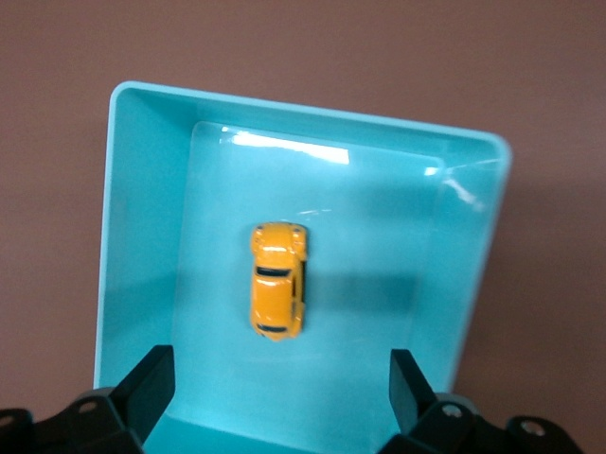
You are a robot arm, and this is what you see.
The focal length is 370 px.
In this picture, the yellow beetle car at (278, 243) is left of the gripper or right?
left
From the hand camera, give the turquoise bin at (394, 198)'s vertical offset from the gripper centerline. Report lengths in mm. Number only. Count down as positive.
-77
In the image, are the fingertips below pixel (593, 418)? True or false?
False.
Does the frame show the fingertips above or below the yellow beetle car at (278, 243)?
Below.
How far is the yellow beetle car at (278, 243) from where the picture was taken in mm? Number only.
307
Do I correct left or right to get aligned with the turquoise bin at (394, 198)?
right
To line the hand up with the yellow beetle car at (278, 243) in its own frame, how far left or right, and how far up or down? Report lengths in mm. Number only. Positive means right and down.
-13, -39
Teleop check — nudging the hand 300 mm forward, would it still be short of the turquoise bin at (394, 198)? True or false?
False.
